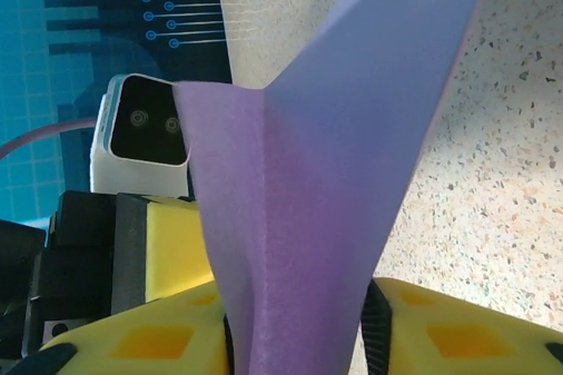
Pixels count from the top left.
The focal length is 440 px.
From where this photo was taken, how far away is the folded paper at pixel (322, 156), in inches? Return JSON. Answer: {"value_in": 3.2}
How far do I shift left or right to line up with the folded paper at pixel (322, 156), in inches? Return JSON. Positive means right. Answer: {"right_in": 0.1}
